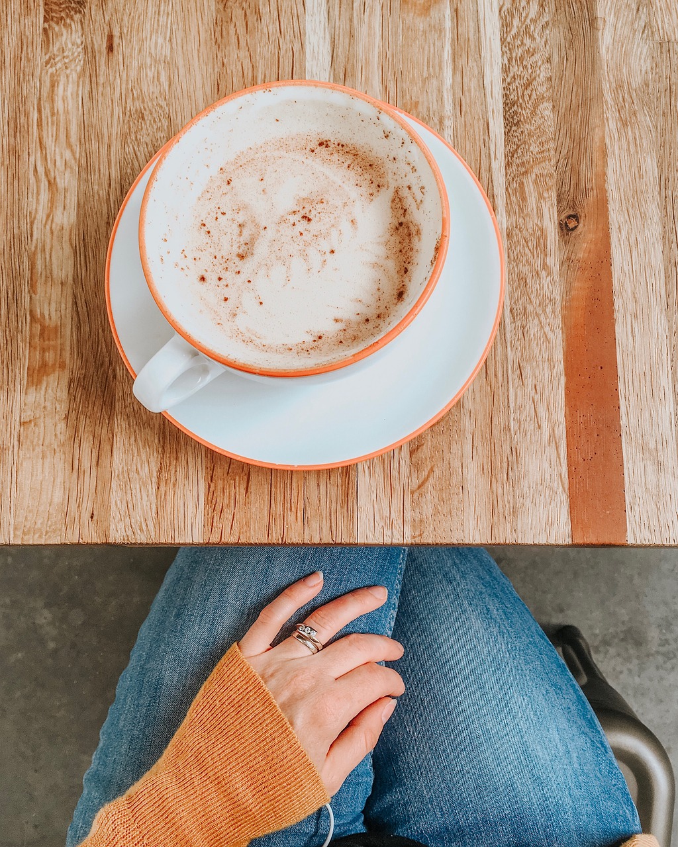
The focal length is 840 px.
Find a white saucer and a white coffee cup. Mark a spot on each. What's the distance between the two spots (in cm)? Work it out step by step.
White saucer: pixel (347, 397), depth ≈ 31.7 cm
White coffee cup: pixel (187, 192), depth ≈ 30.6 cm
Offset in the image plane ≈ 9.5 cm
Depth offset = 31.7 - 30.6 = 1.1 cm
Total distance = √(offset in the image plane² + depth offset²) = √(9.5² + 1.1²) = 9.6 cm
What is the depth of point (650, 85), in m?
0.353
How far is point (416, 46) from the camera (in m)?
0.357
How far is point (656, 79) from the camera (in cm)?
35.3
